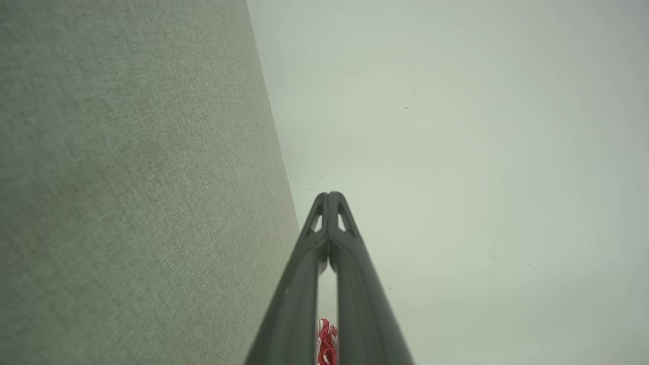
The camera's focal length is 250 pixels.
**Question:** Compared with the point at (361,106), is the point at (203,41) closer to the camera? Answer yes or no.
**Answer:** yes

**Question:** Q: distance between the point at (203,41) and the point at (331,88)?
**Answer:** 13.5 inches

**Question:** Please report the distance between the lens and the point at (449,313).
**Answer:** 32.0 inches

**Question:** the depth at the point at (156,30)?
**Answer:** 6.5 inches

